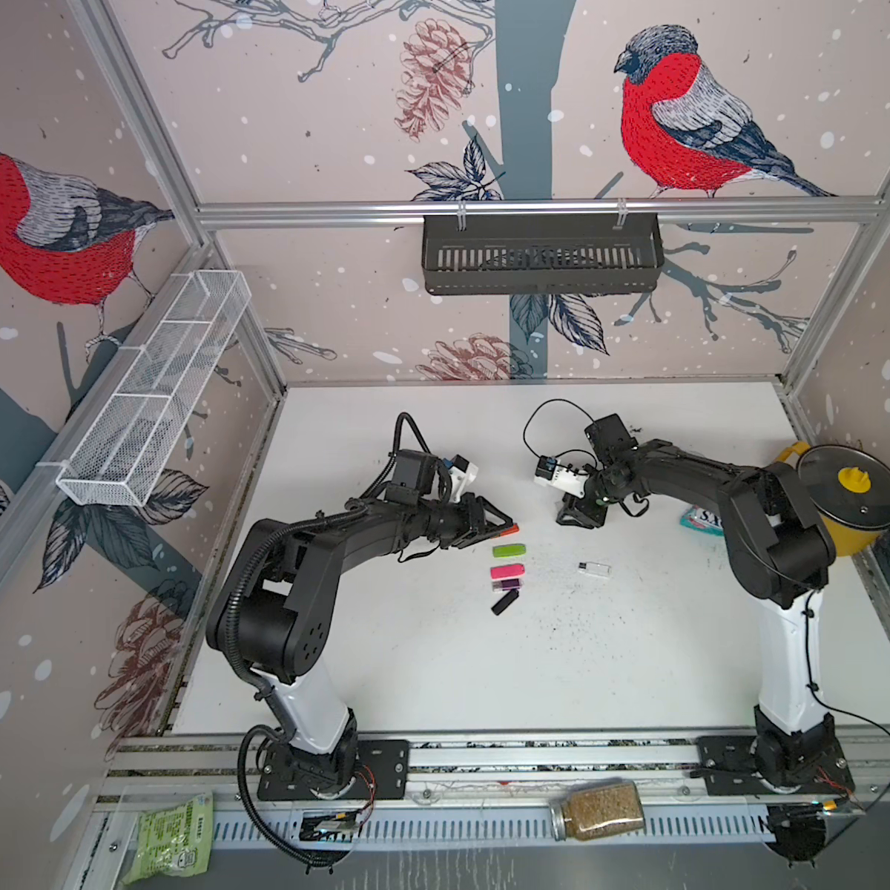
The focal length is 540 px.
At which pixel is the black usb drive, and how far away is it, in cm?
(503, 604), 90.0 cm
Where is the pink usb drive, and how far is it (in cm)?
(497, 572), 93.9 cm
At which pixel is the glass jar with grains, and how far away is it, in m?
(598, 811), 0.676 m
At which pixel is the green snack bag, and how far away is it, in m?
(185, 831), 0.699 m
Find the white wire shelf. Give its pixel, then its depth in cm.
(114, 471), 70.0 cm
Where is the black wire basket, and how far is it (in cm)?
(463, 254), 96.0 cm
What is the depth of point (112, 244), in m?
0.787
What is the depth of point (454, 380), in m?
1.276
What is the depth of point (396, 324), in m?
1.159
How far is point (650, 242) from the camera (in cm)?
94.7
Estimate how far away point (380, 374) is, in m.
1.252
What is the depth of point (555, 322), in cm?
116.7
